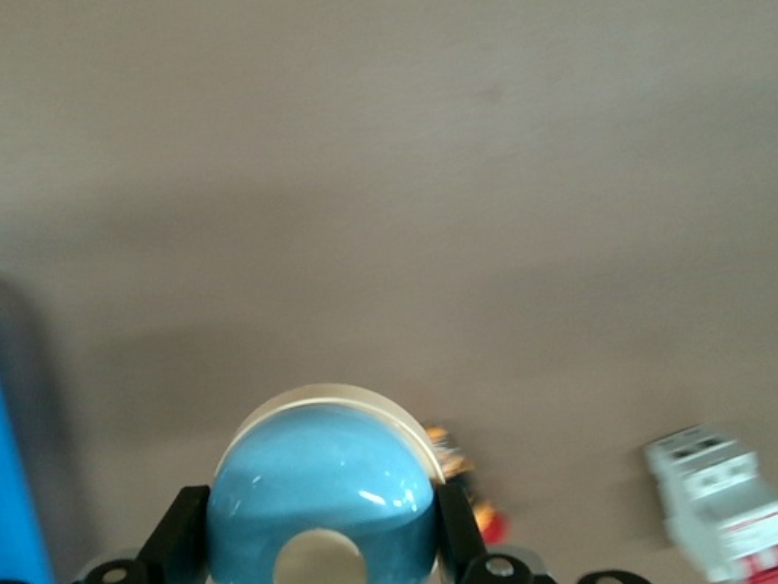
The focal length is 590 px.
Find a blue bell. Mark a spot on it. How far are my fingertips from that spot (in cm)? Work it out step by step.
Where the fingertips would meet: pixel (321, 510), depth ≈ 16.4 cm
Blue bell: pixel (319, 545), depth ≈ 12.3 cm
Ahead = object depth - fingertip depth = 12.3 - 16.4 = -4.1 cm
Right of the fingertips ≈ 0.2 cm
Down from the fingertips ≈ -0.7 cm
Straight-line distance = √(ahead² + right² + down²) = √((-4.1)² + 0.2² + (-0.7)²) = 4.2 cm
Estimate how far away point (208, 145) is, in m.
0.304
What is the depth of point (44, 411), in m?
0.329
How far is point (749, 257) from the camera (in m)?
0.342
